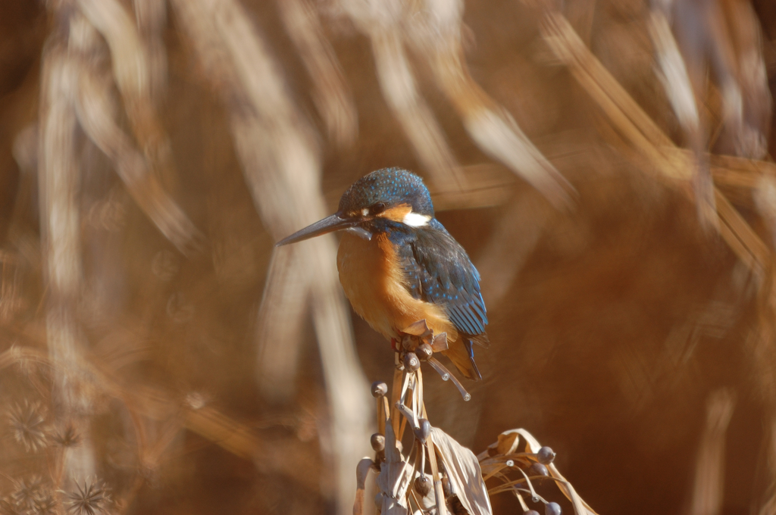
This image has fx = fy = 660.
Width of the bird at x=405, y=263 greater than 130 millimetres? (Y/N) N
